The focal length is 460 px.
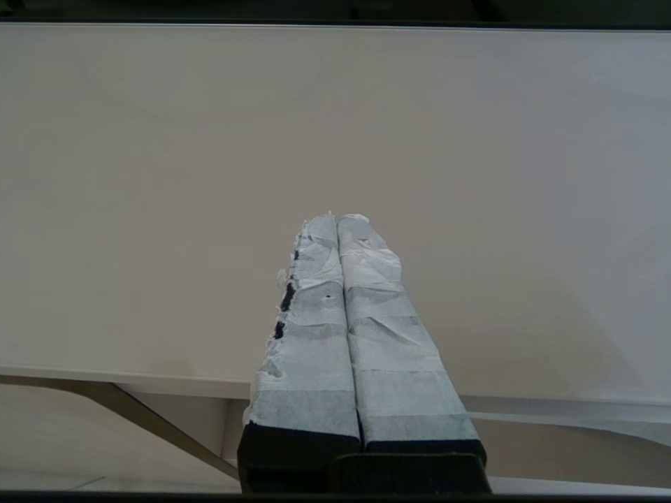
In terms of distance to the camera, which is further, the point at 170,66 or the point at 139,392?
the point at 170,66

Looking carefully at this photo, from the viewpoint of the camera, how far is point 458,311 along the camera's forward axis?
241 millimetres

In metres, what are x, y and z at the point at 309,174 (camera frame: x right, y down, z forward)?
(-0.017, -0.048, 0.283)

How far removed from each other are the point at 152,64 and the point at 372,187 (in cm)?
19.4

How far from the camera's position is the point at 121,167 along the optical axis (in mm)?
280

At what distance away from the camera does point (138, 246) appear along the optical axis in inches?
9.91

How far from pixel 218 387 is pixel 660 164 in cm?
29.7

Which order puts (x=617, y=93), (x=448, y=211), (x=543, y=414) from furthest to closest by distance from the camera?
(x=617, y=93)
(x=448, y=211)
(x=543, y=414)

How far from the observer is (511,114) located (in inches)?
12.46

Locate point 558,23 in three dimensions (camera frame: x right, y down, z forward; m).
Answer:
(0.173, -0.178, 0.369)

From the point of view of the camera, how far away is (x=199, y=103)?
310 mm

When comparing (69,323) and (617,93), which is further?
(617,93)

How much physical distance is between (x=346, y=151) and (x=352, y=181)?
2.5cm

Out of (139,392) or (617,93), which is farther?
(617,93)

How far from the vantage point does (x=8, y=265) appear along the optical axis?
241 mm

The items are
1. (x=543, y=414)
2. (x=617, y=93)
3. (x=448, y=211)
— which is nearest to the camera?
(x=543, y=414)

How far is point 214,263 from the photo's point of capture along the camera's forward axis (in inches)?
9.78

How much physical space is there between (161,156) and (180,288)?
97 mm

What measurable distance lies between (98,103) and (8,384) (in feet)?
0.642

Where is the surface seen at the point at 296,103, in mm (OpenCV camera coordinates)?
(-27, -102, 313)

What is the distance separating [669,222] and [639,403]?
11.5 cm

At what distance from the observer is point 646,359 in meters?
0.233

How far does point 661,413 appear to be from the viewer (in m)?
0.220
